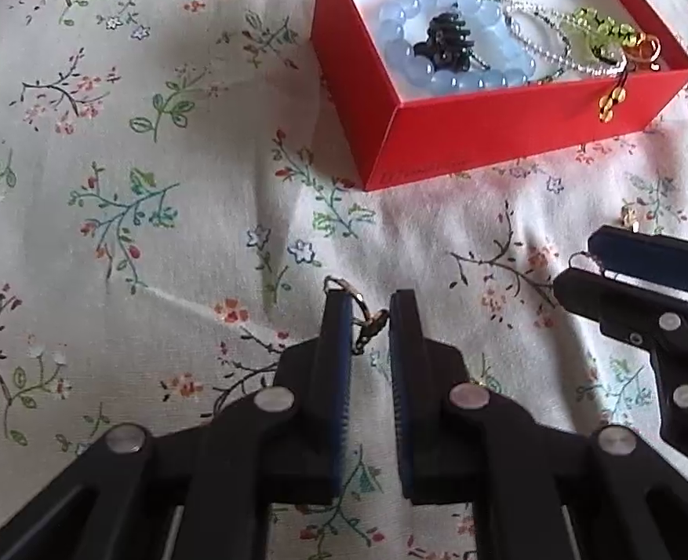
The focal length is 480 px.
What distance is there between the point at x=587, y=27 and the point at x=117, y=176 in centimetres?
Approx. 22.8 centimeters.
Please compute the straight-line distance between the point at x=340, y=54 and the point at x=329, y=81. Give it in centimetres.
Approx. 2.3 centimeters.
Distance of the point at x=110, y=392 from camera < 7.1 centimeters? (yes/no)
No.
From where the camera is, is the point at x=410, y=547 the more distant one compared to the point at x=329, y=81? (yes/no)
No.
